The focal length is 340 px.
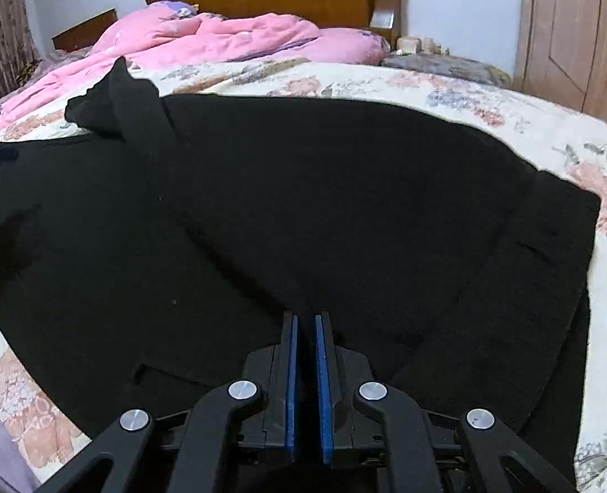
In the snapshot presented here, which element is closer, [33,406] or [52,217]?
[33,406]

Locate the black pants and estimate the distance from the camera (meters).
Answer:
(279, 216), 0.199 meters

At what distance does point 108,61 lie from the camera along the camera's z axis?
109.8 cm

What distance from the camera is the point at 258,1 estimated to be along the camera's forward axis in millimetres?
1497

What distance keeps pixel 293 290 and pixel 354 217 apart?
0.055 meters

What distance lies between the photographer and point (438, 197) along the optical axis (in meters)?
0.187

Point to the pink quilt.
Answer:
(218,37)

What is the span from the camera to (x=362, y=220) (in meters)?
0.186

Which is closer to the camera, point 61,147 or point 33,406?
point 33,406

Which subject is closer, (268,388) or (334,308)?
(268,388)

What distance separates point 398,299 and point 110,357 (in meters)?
0.142

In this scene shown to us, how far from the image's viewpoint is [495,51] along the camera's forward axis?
1.282m

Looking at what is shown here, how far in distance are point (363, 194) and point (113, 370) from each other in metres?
0.166

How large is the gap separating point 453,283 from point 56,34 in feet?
14.586

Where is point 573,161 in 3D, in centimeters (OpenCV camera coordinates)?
(25.9, -8.0, 25.0)

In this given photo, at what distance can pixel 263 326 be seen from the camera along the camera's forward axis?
0.156 meters

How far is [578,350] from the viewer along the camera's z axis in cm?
12.3

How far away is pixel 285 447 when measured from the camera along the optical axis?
0.205ft

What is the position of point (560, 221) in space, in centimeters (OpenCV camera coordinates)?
(14.9, -1.4, 16.0)
